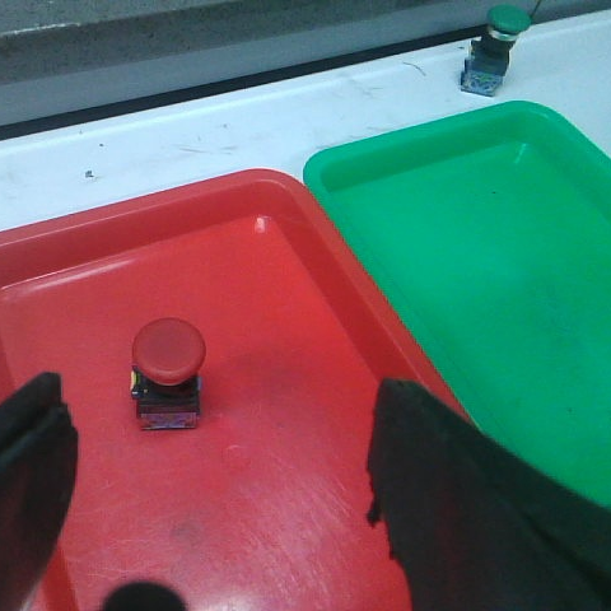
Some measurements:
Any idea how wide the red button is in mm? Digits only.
37

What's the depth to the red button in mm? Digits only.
325

